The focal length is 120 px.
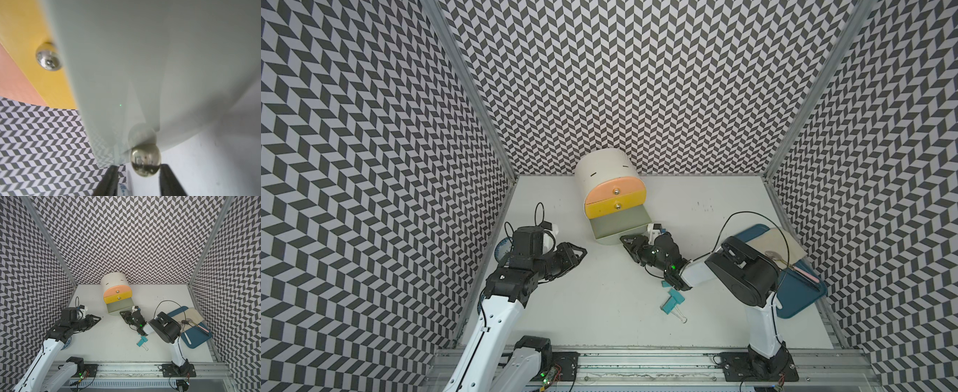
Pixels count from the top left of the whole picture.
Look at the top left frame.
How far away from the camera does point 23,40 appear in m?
0.098

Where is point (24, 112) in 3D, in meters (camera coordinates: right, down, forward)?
(-0.465, 0.059, 0.492)

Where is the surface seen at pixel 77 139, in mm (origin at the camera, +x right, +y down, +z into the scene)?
(-254, 183, 546)

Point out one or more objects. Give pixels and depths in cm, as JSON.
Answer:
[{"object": "round metal knob", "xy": [145, 159], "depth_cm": 7.8}]

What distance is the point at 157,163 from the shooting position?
79 millimetres

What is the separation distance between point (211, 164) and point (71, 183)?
61.8cm

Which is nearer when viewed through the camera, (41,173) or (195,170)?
(195,170)

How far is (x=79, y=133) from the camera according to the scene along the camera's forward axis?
553 mm

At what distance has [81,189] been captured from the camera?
0.521 metres

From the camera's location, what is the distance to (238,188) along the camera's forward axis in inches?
2.99

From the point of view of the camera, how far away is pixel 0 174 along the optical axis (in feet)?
1.443

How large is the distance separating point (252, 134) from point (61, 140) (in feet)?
2.035

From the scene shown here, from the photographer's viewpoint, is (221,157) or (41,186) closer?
(221,157)

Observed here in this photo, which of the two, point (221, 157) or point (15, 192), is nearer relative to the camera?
point (221, 157)

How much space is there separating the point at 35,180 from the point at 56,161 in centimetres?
9.6

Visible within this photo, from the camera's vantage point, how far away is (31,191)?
1.513ft

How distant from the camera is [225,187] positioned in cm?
8.4

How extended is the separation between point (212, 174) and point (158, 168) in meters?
0.048
